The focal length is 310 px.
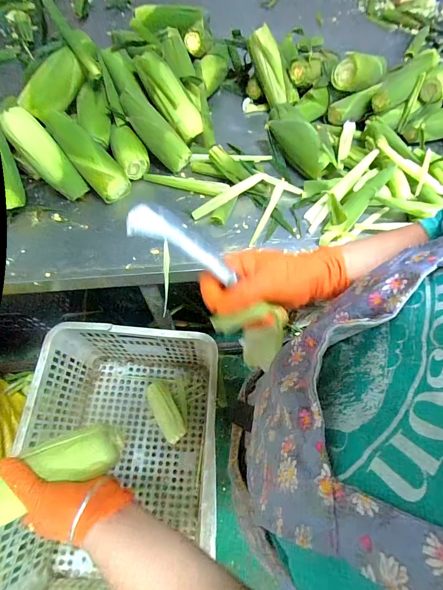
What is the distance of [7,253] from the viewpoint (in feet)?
2.082

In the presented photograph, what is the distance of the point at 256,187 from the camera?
70.4cm

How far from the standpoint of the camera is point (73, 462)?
2.801 ft

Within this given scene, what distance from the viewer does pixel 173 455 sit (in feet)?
3.013

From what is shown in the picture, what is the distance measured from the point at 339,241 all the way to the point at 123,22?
1.089 m

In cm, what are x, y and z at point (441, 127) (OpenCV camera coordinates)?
(55.2, -42.0, 78.4)

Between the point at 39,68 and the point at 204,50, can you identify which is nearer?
the point at 39,68

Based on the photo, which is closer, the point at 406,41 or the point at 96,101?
the point at 96,101

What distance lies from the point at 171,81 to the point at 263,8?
0.694 meters

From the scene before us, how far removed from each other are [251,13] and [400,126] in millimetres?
758

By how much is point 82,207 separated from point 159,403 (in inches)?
23.99

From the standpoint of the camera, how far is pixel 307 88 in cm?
79.4

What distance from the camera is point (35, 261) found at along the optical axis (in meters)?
0.637

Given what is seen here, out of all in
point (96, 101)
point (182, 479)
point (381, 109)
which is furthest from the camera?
point (182, 479)

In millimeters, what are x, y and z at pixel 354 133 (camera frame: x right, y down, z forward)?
(339, -412, 797)

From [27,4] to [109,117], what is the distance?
2.346 feet

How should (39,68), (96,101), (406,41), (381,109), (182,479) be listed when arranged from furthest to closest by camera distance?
(406,41)
(182,479)
(381,109)
(96,101)
(39,68)

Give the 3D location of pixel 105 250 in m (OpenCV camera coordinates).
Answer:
(-0.242, -0.094, 0.651)

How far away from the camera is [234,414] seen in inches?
26.07

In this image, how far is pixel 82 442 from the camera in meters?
0.889

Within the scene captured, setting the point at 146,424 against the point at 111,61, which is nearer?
the point at 111,61

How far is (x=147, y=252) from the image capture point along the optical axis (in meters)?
0.652

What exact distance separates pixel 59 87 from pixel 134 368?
77.4 cm
